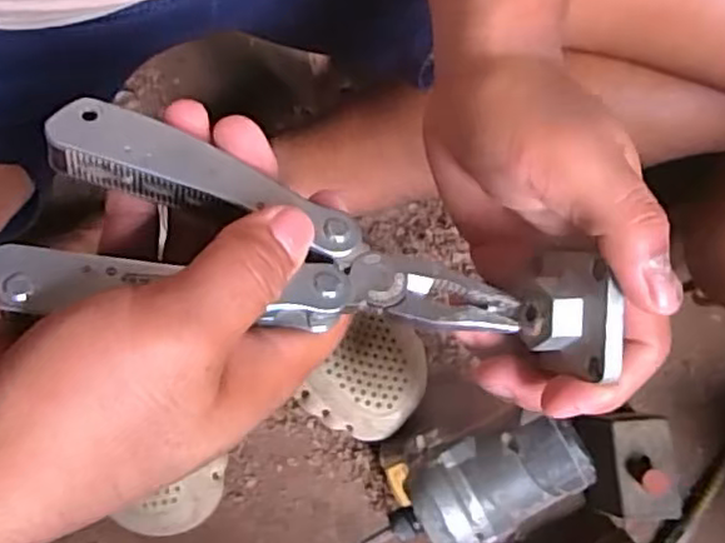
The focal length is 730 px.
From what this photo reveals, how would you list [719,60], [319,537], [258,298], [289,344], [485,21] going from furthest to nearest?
1. [319,537]
2. [719,60]
3. [485,21]
4. [289,344]
5. [258,298]

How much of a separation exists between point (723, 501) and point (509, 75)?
537mm

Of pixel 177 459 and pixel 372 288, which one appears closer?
pixel 177 459

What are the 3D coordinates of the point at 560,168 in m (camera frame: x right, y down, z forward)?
(0.061, -0.032, 0.225)

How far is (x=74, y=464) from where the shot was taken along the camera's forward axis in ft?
0.576

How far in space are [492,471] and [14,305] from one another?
285 millimetres

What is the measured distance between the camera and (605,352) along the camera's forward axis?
0.235 meters

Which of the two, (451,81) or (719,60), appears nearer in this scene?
(451,81)

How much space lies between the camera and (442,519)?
0.403m

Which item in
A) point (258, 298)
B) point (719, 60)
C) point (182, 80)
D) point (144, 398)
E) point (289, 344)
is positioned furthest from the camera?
point (182, 80)

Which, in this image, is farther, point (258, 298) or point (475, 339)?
point (475, 339)

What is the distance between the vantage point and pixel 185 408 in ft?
0.607

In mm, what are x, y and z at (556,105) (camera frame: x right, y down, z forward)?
(63, -54, 237)

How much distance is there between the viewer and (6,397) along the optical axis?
6.86 inches

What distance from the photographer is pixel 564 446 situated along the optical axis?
0.406 meters

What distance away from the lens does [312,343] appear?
0.233 m

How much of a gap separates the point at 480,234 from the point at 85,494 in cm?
18.4

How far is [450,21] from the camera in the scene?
28.3 centimetres

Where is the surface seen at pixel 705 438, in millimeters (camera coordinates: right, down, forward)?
(299, 146, 641)

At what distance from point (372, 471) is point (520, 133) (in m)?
0.460

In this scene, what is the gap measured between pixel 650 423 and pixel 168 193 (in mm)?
458

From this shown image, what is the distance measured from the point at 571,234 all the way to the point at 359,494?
443mm

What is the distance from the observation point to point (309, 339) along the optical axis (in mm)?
232
